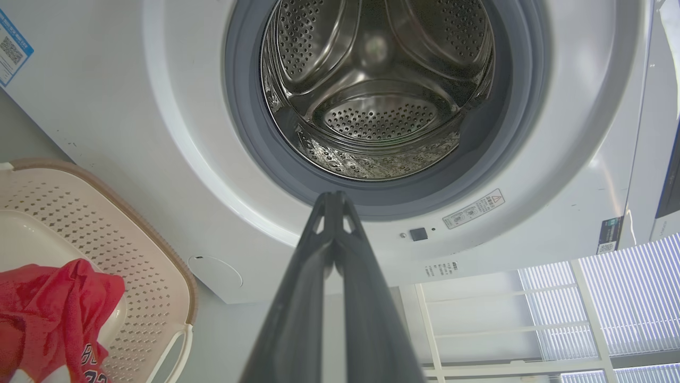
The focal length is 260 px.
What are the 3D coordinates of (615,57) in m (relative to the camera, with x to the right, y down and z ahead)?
(0.253, -0.117, 0.223)

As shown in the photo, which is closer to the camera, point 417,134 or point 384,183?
point 384,183

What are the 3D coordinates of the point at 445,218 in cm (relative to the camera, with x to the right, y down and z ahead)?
(15.2, 4.8, 37.3)

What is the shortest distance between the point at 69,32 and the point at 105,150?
0.517 feet

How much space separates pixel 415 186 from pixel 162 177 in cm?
37.1

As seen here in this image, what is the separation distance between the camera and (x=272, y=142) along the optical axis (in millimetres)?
371

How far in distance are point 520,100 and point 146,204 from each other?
1.768 feet

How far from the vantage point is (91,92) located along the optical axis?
1.028 ft

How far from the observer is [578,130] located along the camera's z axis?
27.0 centimetres

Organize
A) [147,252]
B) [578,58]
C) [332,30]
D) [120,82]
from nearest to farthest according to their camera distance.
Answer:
[578,58]
[120,82]
[147,252]
[332,30]

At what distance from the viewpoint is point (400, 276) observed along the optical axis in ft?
1.405

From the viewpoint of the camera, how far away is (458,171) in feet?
1.112

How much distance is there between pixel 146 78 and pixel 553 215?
51.3cm

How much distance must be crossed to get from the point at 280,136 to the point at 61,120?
12.01 inches

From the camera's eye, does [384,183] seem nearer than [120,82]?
No

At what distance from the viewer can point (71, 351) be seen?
272 millimetres

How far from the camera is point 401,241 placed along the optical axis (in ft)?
1.337

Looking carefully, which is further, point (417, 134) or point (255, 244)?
point (417, 134)

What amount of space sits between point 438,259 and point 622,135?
0.842ft

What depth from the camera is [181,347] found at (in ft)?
1.180

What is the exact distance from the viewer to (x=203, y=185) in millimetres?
374

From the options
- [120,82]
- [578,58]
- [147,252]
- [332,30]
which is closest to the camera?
[578,58]

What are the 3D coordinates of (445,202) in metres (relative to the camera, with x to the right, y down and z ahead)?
(0.145, 0.023, 0.354)
